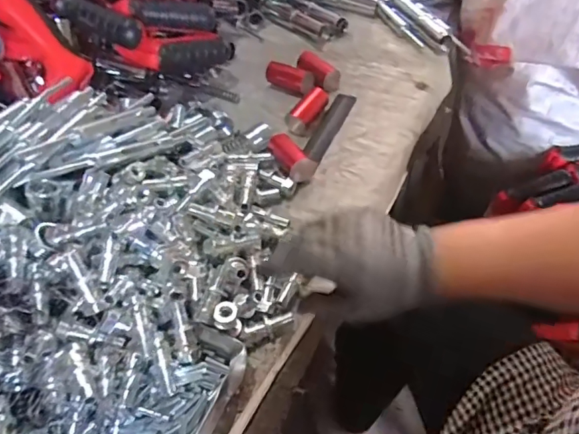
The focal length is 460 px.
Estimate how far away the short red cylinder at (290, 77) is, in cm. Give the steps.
Endpoints: (265, 70), (313, 87)
Real span ≈ 6.9 cm
Span in pixels = √((313 − 265)² + (87 − 70)²) = 51 px
Depth = focal length × real span ÷ span in pixels = 460 × 6.9 ÷ 51 = 62.2 cm
